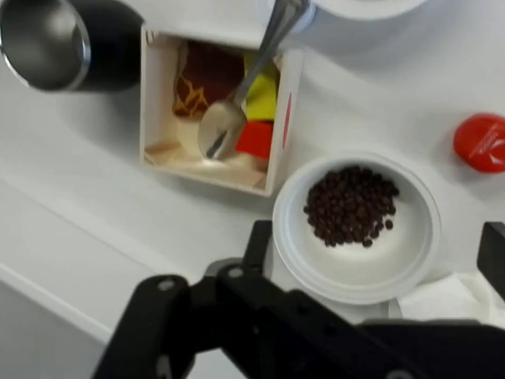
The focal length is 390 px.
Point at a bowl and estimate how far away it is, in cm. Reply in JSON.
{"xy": [354, 274], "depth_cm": 40.1}
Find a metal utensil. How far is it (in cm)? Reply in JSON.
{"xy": [223, 121], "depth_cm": 36.0}
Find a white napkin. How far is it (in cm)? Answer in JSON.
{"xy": [457, 296], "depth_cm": 39.5}
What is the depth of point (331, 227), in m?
0.403
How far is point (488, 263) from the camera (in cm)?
15.4
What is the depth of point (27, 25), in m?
0.306
